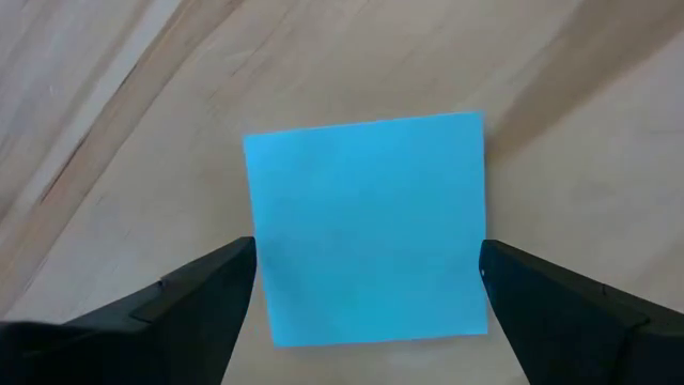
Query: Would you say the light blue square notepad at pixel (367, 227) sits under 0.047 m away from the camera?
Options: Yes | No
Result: No
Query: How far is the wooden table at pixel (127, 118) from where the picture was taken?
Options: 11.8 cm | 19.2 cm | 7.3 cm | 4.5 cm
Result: 11.8 cm
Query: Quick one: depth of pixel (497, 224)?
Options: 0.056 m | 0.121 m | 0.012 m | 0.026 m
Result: 0.121 m
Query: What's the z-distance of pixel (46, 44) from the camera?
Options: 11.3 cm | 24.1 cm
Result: 11.3 cm
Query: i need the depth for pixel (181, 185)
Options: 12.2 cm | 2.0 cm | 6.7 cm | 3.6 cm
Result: 12.2 cm
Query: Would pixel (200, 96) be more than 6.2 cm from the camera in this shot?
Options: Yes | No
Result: Yes
